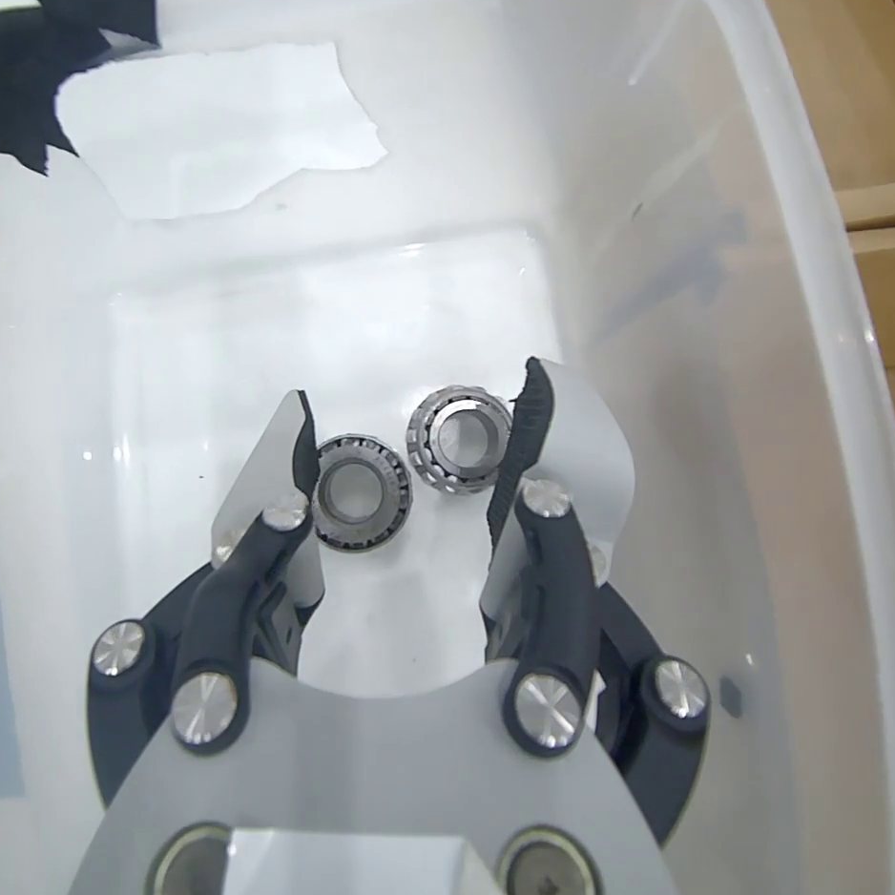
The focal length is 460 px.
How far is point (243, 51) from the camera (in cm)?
9.0
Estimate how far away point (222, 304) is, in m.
0.17
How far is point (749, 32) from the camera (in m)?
0.07
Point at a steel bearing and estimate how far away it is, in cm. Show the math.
Pixel: (461, 426)
Endpoints: (443, 491), (469, 386)
Size in the image = √((469 − 443)² + (491 − 386)²) = 108 px
Actual size ≈ 3.6 cm
Depth = focal length × actual size ÷ size in the image = 460 × 3.6 ÷ 108 = 15.3 cm
